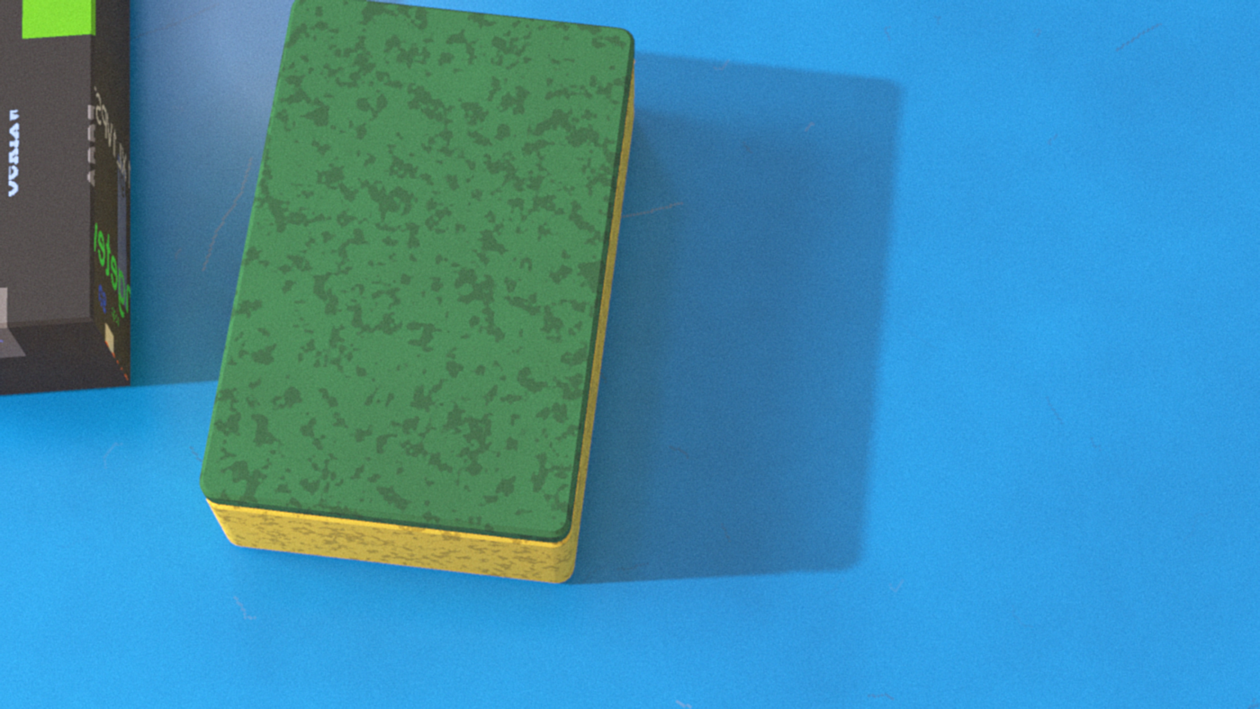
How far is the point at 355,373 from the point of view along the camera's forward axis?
46.8cm

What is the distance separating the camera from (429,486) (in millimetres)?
460

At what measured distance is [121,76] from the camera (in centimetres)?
52.1

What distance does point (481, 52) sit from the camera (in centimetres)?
49.4

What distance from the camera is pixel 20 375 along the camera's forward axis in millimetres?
495

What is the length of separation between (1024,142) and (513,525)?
156 mm

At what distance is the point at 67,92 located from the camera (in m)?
0.488

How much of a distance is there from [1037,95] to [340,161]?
0.531 ft

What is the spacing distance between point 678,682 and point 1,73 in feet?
0.626

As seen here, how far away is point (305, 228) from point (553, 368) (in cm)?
6.0

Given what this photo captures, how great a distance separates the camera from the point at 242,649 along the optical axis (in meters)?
0.485

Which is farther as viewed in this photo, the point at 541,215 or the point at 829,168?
the point at 829,168

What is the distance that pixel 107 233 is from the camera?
491mm

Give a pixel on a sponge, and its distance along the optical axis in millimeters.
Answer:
(425, 291), 475 millimeters

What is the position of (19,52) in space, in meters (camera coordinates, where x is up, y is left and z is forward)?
(0.064, 0.129, 0.491)

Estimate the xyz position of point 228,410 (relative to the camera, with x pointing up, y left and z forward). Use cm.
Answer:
(-1.1, 8.0, 46.5)

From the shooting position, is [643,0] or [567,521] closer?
[567,521]

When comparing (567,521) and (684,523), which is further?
(684,523)
